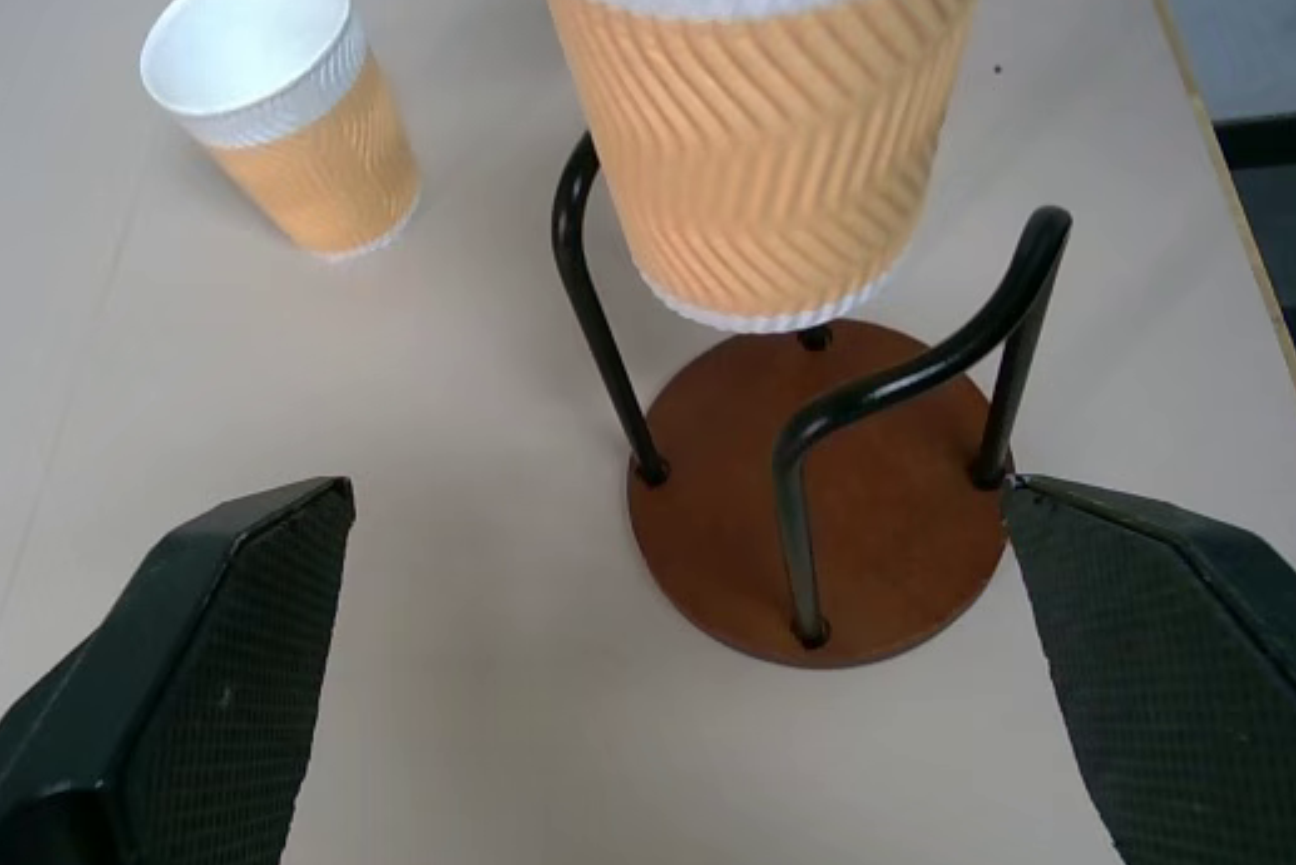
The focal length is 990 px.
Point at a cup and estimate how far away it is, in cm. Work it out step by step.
Position in the image: (256, 56)
Edges: (203, 145), (382, 74)
Span in the image = sqrt((382 - 203)**2 + (145 - 74)**2) = 193 px
True span ~ 6.1 cm
Depth = focal length * true span / span in the image = 990 * 6.1 / 193 = 31.3 cm
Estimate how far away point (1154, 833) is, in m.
0.078
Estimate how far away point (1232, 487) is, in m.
0.254
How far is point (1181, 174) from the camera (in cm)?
29.9
